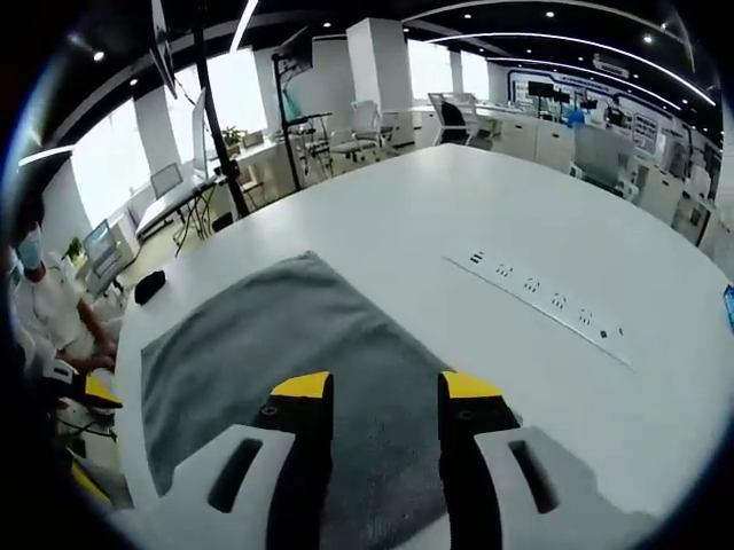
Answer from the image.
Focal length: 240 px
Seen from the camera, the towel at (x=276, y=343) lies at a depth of 23.8 cm.
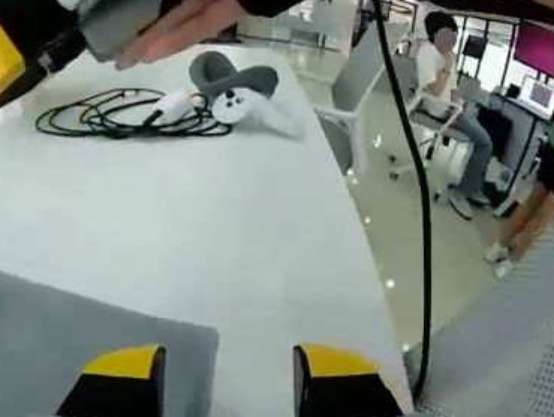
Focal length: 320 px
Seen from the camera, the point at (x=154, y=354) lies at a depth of 9.7 cm.
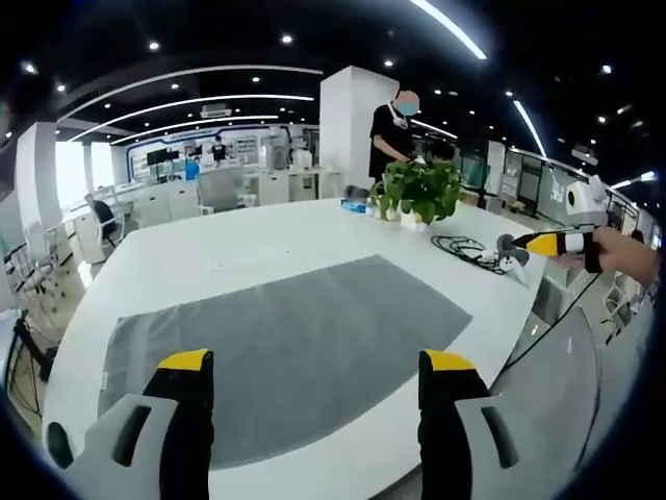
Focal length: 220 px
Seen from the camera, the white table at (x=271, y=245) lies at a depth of 68.0 cm.
